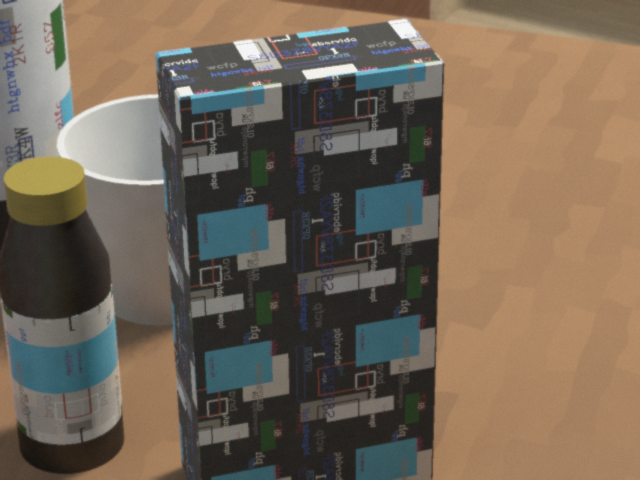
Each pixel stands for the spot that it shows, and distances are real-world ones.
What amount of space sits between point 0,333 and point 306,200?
0.23m

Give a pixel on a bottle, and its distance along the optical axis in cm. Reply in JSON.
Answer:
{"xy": [59, 321], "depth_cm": 66.9}

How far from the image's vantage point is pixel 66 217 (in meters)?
0.66

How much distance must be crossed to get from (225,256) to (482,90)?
1.341 feet

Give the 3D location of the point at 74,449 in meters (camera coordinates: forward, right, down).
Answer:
(0.701, -0.097, 0.083)

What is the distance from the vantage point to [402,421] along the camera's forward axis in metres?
0.68

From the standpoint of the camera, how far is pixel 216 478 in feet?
2.19

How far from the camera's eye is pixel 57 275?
661 millimetres

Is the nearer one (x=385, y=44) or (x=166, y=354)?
(x=385, y=44)

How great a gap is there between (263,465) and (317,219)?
0.350ft

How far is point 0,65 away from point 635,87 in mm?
387

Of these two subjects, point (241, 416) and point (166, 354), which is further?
point (166, 354)

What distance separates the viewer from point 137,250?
2.526 ft

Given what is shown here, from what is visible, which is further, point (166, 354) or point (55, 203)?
point (166, 354)

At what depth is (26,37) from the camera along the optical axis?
78.4cm

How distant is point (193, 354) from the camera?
639 millimetres

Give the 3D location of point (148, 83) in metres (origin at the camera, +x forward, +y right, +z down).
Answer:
(1.011, -0.098, -0.090)

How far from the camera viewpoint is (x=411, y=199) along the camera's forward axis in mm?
631
